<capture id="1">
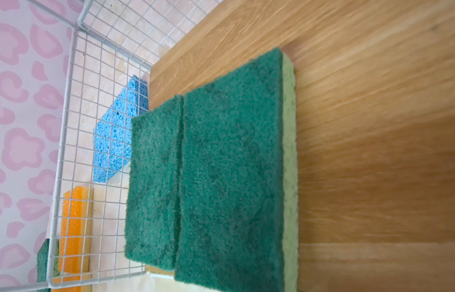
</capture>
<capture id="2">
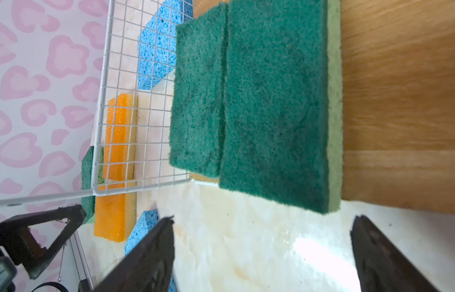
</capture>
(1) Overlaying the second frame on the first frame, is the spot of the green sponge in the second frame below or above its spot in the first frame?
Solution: Above.
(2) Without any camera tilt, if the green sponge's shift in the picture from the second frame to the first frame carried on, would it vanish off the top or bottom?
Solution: Bottom.
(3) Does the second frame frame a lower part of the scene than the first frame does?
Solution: Yes.
